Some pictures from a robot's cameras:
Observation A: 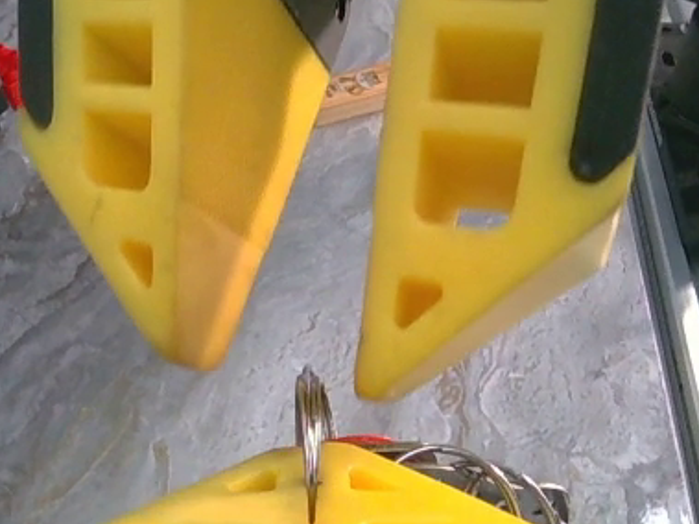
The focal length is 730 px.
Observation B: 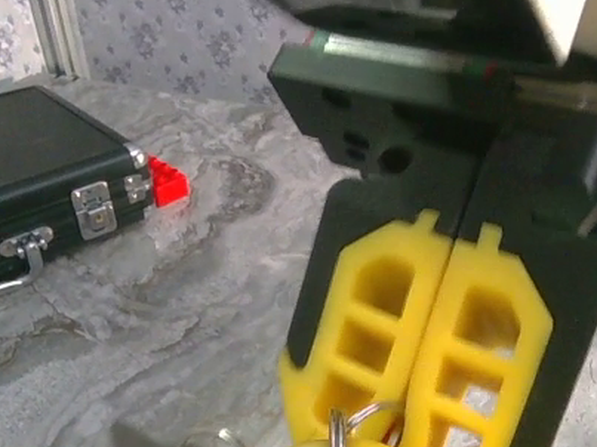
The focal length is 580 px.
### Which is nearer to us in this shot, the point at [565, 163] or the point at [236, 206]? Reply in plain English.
Of the point at [565, 163] and the point at [236, 206], the camera is closer to the point at [565, 163].

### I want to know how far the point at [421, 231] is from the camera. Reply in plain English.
In this image, the depth of the point at [421, 231] is roughly 10.3 centimetres.

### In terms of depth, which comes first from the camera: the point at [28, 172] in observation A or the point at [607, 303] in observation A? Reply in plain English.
Measured from the camera, the closer of the point at [28, 172] in observation A and the point at [607, 303] in observation A is the point at [607, 303] in observation A.

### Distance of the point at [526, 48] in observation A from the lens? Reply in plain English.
The distance from the camera to the point at [526, 48] in observation A is 7.4 centimetres.

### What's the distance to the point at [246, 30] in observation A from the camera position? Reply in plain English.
The camera sees the point at [246, 30] in observation A at a depth of 10.0 centimetres.

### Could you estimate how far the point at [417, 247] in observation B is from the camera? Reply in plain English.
The point at [417, 247] in observation B sits 10.3 centimetres from the camera.

